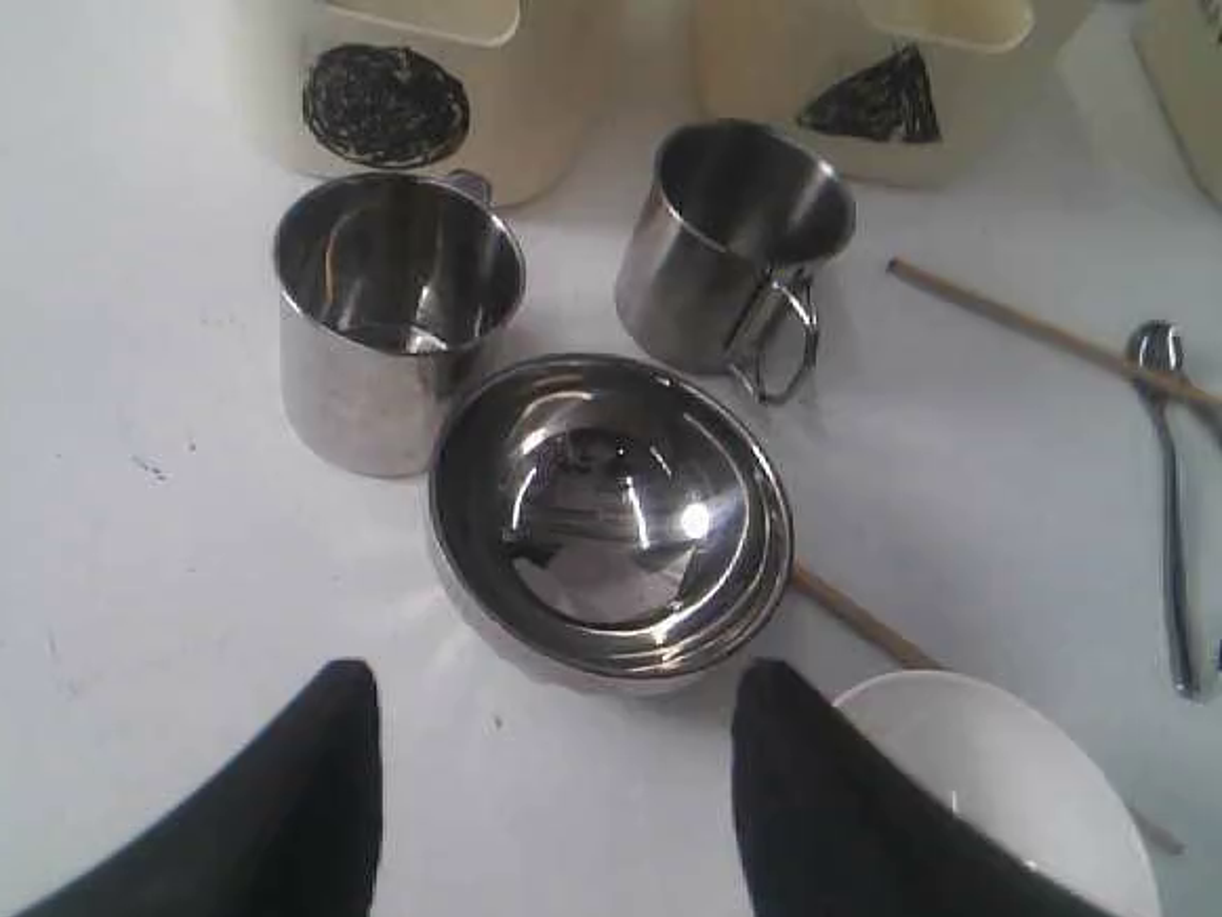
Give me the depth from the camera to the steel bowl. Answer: ~35 cm
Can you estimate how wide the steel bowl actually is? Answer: ~11 cm
